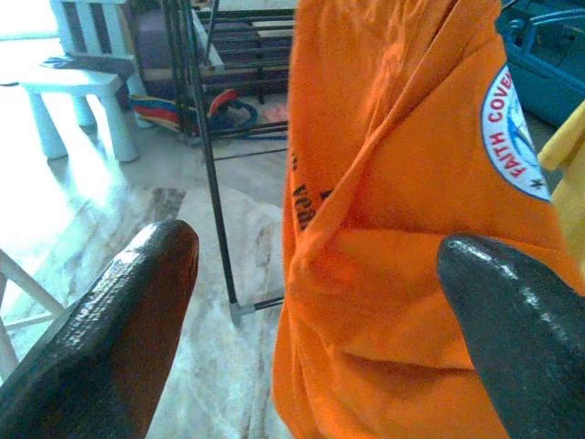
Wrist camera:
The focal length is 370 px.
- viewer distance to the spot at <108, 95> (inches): 44.7
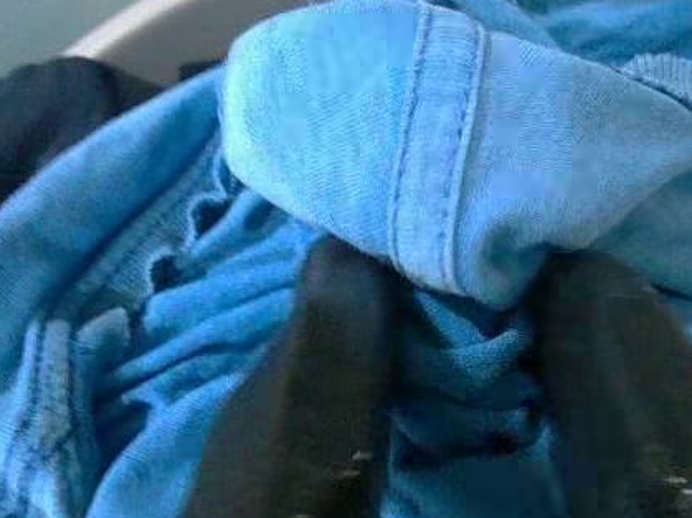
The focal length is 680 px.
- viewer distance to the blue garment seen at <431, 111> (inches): 3.1
